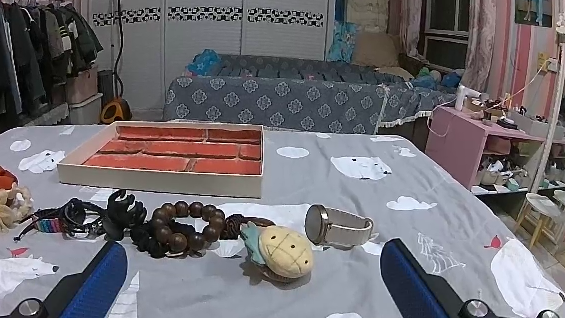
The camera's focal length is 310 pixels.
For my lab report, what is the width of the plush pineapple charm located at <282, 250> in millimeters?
Approximately 60 mm.

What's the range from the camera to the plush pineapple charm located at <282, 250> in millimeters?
Roughly 265 mm.

